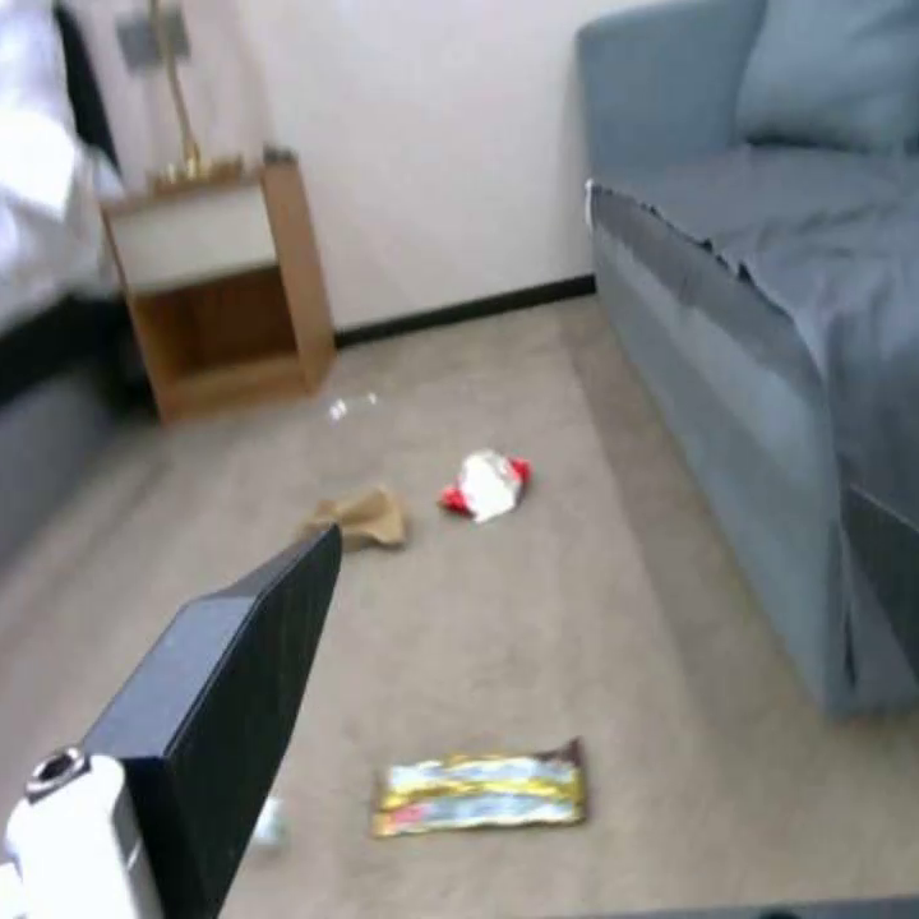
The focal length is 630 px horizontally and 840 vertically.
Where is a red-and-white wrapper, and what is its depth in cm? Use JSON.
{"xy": [486, 493], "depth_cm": 103.2}
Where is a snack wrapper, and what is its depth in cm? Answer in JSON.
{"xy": [532, 789], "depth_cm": 59.5}
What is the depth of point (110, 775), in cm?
6.2
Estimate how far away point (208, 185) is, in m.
1.473
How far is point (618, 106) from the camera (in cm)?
166.9
